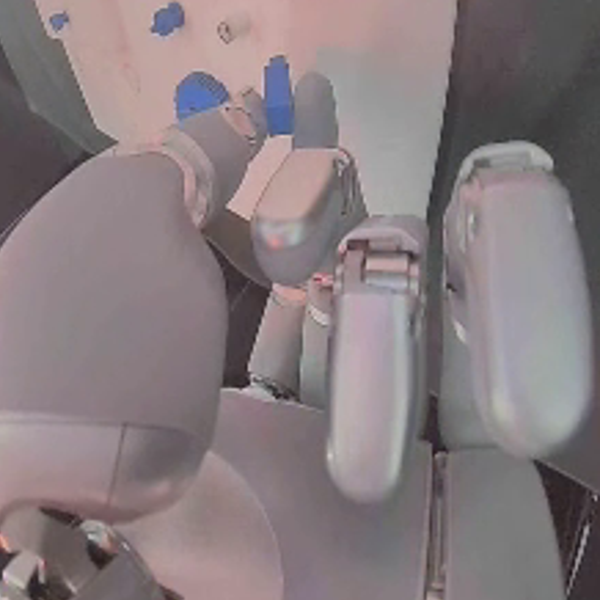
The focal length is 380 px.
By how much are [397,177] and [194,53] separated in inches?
5.38

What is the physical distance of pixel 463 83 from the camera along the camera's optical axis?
0.13m

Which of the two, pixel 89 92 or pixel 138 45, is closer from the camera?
pixel 138 45

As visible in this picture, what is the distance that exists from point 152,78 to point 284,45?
139mm

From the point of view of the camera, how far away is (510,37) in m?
0.11

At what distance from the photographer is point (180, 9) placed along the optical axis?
0.18 metres

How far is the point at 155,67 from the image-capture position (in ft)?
0.76

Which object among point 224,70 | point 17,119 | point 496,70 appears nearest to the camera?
point 496,70

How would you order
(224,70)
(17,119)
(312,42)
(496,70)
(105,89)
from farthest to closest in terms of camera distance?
(17,119), (105,89), (224,70), (312,42), (496,70)

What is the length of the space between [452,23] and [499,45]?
1.9 centimetres

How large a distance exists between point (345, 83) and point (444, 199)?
0.212 feet

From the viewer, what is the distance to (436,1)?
109 millimetres

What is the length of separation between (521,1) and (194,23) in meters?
0.17

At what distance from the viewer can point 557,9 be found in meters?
0.09

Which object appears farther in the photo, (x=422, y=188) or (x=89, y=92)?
(x=89, y=92)

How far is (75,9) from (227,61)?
162 millimetres

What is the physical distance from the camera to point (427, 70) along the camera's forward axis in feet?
0.42

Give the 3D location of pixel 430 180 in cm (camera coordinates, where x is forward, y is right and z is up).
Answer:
(16.3, 6.1, 4.1)

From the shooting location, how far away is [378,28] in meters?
0.13

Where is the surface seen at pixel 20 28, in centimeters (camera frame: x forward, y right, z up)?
(37.0, -40.2, 29.7)

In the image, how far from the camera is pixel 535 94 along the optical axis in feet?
0.38

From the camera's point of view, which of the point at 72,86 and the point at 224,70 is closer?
the point at 224,70

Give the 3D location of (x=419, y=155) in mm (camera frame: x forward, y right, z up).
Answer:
(158, 55, 49)
